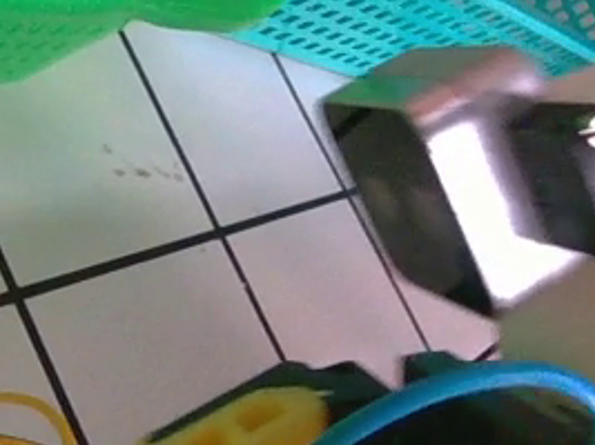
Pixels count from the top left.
Query: Estimate the real-world distance between the point at (x=310, y=319) and the point at (x=181, y=147). Answer in a sentence.
Result: The distance separating the point at (x=310, y=319) and the point at (x=181, y=147) is roughly 0.086 m.
Query: Estimate the real-world distance between the point at (x=384, y=185) and the point at (x=549, y=87). Answer in a sentence.
Result: The distance separating the point at (x=384, y=185) and the point at (x=549, y=87) is roughly 0.033 m.
Query: Estimate the real-world distance between the point at (x=455, y=41) and the point at (x=154, y=361). Answer in a sentence.
Result: The distance separating the point at (x=455, y=41) and the point at (x=154, y=361) is roughly 0.238 m.
Query: Report the depth value at the point at (x=154, y=361). Answer in a sentence.
Result: Measured from the camera, the point at (x=154, y=361) is 0.284 m away.
Query: I'd like the distance from the camera to the point at (x=547, y=92). Answer in a sentence.
Result: The distance from the camera to the point at (x=547, y=92) is 0.138 m.
Query: Is it more than 0.08 m from the camera to the point at (x=549, y=87)?
Result: yes
Query: What's the camera's distance to the point at (x=310, y=319)? Answer in a sentence.
Result: The distance from the camera to the point at (x=310, y=319) comes out to 0.357 m.
Query: Give me the range from the camera to the point at (x=455, y=41). Answer in a sentence.
Result: In this image, the depth of the point at (x=455, y=41) is roughly 0.437 m.
